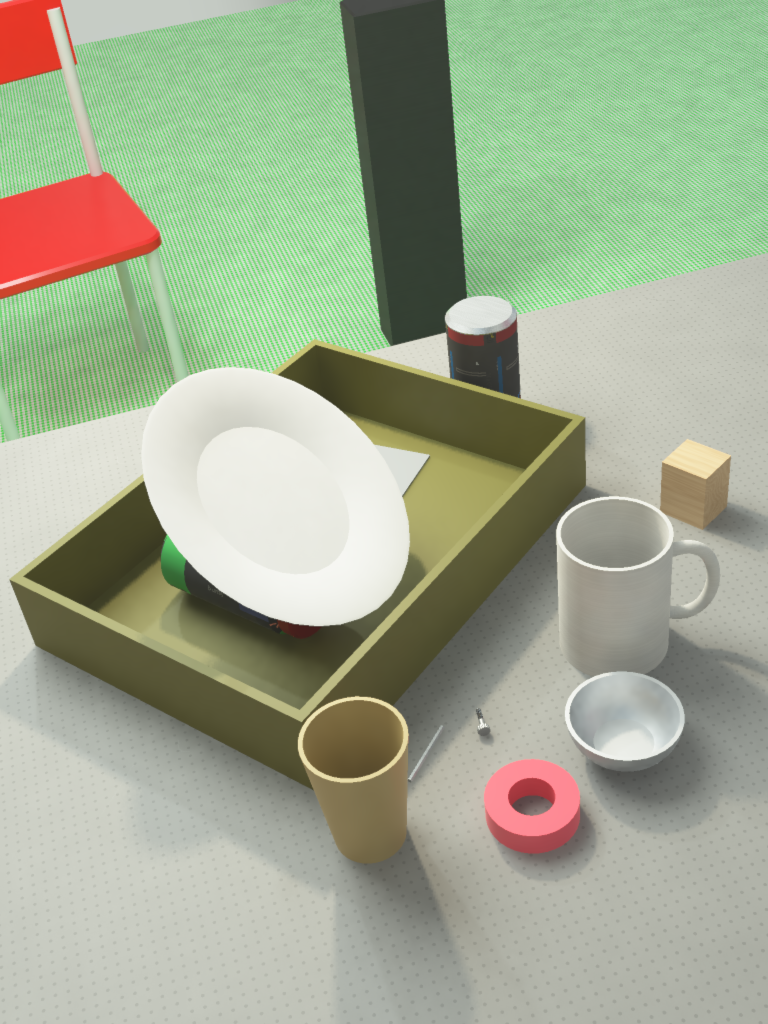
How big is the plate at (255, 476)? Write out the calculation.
Actual span ≈ 23.5 cm
Endpoints: (169, 390), (382, 603)
Span in the image = √((382 − 169)² + (603 − 390)²) = 301 px
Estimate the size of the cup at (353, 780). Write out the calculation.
Actual span ≈ 11.2 cm
Endpoints: (353, 697), (353, 860)
Span in the image = 860 − 697 = 163 px
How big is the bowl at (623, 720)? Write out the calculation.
Actual span ≈ 8.1 cm
Endpoints: (565, 714), (682, 727)
Span in the image = √((682 − 565)² + (727 − 714)²) = 118 px
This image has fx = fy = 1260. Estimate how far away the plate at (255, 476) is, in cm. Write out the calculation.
Depth = focal length × actual span ÷ span in the image = 1260 × 23.5 ÷ 301 = 98.4 cm
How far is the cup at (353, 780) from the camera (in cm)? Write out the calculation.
Depth = focal length × actual span ÷ span in the image = 1260 × 11.2 ÷ 163 = 86.6 cm
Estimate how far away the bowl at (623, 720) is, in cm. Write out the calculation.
Depth = focal length × actual span ÷ span in the image = 1260 × 8.1 ÷ 118 = 86.5 cm
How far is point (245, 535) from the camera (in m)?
0.959
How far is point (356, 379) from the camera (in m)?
1.226
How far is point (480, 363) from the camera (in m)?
1.151
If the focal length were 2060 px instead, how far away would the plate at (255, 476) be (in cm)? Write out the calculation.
Depth = focal length × actual span ÷ span in the image = 2060 × 23.5 ÷ 301 = 160.8 cm
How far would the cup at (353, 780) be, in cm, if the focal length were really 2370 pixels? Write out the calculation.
Depth = focal length × actual span ÷ span in the image = 2370 × 11.2 ÷ 163 = 162.8 cm
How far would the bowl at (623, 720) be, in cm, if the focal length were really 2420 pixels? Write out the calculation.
Depth = focal length × actual span ÷ span in the image = 2420 × 8.1 ÷ 118 = 166.1 cm
